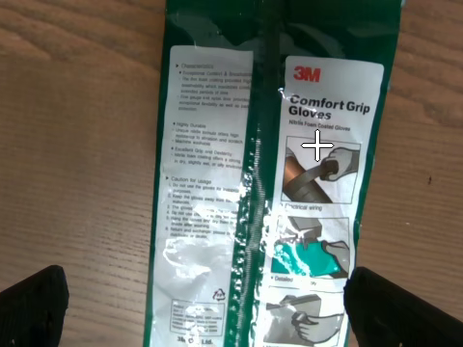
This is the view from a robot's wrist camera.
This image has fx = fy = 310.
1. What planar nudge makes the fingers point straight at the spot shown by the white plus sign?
68 mm right / 6 mm up
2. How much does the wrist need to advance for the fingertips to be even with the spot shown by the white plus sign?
105 mm
